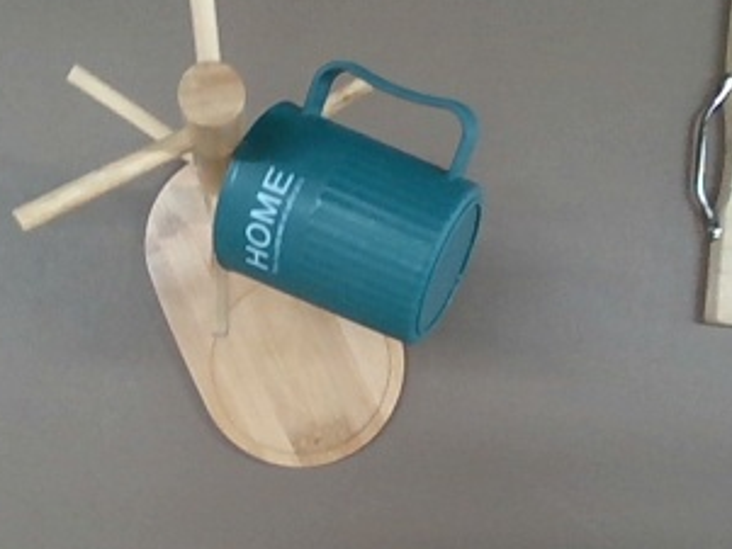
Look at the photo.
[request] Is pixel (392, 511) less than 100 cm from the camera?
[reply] yes
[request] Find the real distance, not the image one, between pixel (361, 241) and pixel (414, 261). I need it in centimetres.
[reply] 2.3
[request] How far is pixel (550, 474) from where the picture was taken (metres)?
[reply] 0.654
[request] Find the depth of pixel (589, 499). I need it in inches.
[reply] 25.9
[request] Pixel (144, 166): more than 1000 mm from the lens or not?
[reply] no
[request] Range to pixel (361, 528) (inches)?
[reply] 24.9
